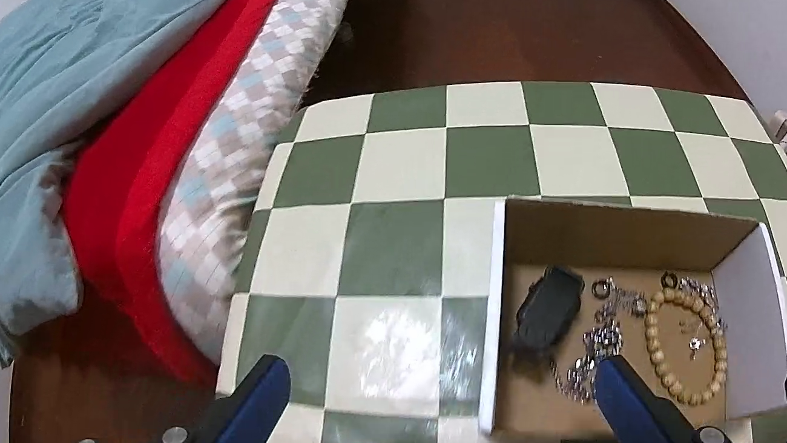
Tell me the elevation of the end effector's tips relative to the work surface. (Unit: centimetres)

The tips are 10.2 centimeters up.

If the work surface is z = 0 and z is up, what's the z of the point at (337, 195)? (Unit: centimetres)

It's 0.0 centimeters up.

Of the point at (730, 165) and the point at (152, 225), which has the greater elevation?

It's the point at (152, 225).

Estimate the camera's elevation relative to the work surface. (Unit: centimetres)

It's 23.3 centimeters up.

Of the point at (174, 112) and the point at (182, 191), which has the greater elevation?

The point at (174, 112) is higher.

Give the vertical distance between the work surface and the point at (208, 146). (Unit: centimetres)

It's 2.2 centimeters up.

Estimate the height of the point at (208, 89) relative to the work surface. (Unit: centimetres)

It's 3.9 centimeters up.

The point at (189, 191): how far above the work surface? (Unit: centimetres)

It's 2.1 centimeters up.

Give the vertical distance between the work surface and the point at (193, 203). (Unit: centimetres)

Its height is 1.7 centimeters.

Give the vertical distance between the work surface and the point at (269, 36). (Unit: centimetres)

It's 1.5 centimeters up.

